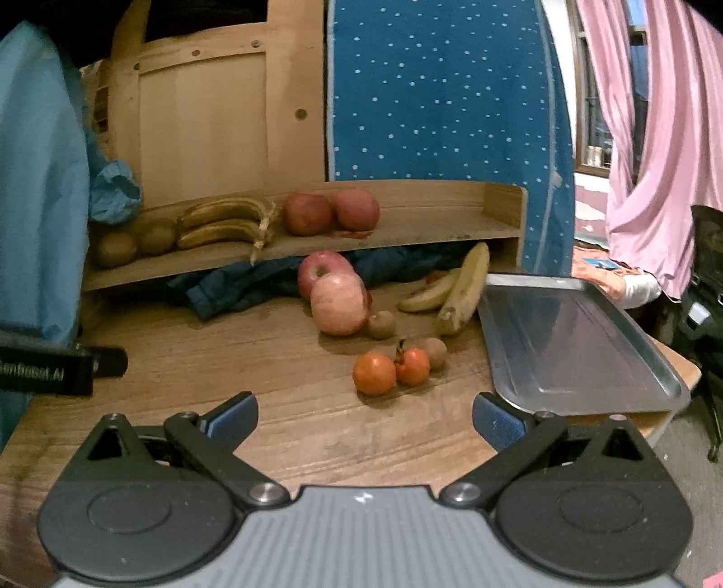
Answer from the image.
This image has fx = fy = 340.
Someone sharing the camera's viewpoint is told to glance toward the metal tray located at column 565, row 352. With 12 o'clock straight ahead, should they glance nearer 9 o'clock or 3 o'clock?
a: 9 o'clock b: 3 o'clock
b
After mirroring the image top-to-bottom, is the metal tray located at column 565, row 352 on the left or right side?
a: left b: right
b
